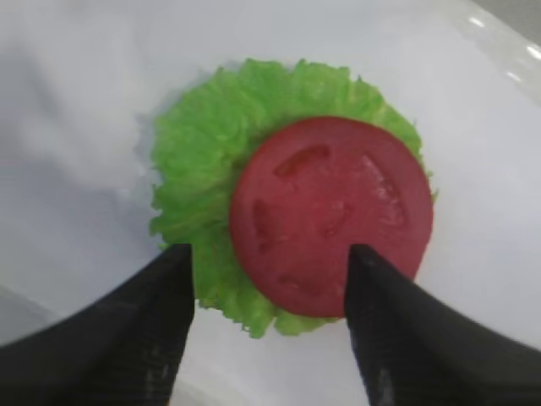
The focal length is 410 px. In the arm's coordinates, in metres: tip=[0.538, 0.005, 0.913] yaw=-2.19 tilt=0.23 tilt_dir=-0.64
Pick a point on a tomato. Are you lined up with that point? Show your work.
Tomato: at (330, 212)
Where the gripper would land: (270, 238)
Offset right in the image ≈ 0.023 m
Offset up in the image ≈ 0.010 m
Image right, in the arm's axes = (cos(yaw), sin(yaw)) = (cos(-2.19), sin(-2.19)) = (-0.580, -0.814)
Image up, in the arm's axes = (-sin(yaw), cos(yaw)) = (0.814, -0.580)
Move = offset right × image right + offset up × image up = 0.023 × (-0.580, -0.814) + 0.010 × (0.814, -0.580) = (-0.005, -0.025) m
New position = tip + move = (0.538, 0.005) + (-0.005, -0.025) = (0.533, -0.020) m
Distance to move = √((-0.005)² + (-0.025)²) = 0.025 m
Lined up (within 0.02 m)? 0.025 ≥ 0.02, so no
